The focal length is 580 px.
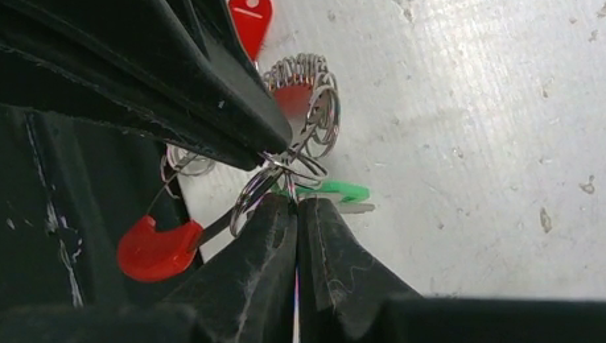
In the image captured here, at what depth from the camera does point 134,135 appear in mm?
280

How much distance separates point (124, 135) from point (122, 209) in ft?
0.12

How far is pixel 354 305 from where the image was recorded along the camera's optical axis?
0.256ft

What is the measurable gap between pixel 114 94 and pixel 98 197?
18.9 centimetres

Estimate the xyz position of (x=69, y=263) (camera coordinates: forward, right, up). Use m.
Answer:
(0.288, -0.116, -0.045)

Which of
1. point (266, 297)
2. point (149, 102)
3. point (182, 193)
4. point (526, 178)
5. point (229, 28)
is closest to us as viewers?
point (266, 297)

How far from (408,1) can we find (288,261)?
185 mm

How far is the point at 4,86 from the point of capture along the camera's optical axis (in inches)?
3.89

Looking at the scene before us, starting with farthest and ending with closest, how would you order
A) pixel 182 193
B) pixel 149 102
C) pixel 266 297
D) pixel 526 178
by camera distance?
1. pixel 182 193
2. pixel 526 178
3. pixel 149 102
4. pixel 266 297

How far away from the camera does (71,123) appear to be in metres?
0.28

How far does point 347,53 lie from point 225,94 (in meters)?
0.15

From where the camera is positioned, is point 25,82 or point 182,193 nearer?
point 25,82

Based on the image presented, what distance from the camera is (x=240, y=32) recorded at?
10.33 inches

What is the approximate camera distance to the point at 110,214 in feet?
0.93

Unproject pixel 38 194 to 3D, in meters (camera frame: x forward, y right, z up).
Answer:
(0.288, -0.132, -0.011)

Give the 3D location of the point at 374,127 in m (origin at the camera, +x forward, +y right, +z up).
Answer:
(0.262, 0.033, 0.020)

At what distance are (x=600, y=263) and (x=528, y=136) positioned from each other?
6.3 cm

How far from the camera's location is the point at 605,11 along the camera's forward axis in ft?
0.80

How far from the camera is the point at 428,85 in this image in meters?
0.26

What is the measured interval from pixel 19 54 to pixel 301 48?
18.1 cm

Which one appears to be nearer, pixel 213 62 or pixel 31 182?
pixel 213 62

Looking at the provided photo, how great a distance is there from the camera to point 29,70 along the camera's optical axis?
98 millimetres

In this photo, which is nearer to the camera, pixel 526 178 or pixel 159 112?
pixel 159 112
